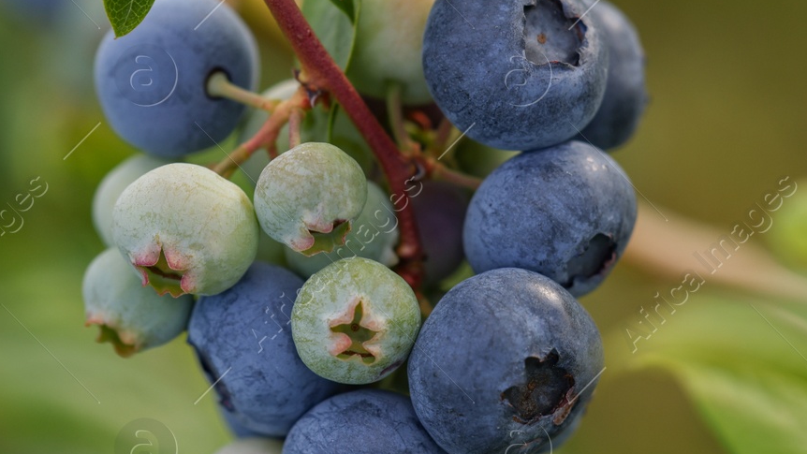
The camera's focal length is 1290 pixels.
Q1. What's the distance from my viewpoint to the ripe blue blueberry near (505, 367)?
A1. 9.4 cm.

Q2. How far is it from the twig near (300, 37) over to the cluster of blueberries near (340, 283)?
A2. 1.9 cm.

